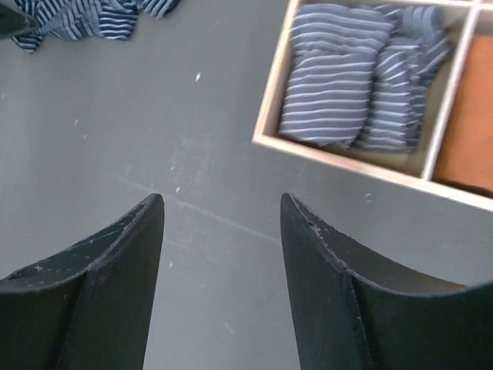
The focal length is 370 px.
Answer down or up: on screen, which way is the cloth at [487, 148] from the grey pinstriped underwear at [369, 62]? Down
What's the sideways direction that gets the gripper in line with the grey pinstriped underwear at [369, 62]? Right
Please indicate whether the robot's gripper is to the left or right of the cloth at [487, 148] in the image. Left
